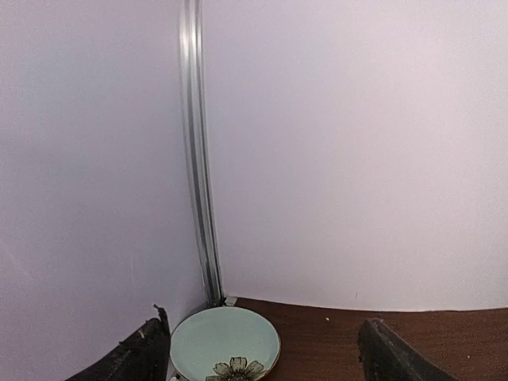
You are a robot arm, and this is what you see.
sideways and up-down end effector shift to the pale green dish located at 223,343: left by 7.3 cm; down by 33.0 cm
tool tip to the pale green dish located at 223,343 along axis: 21.6 cm
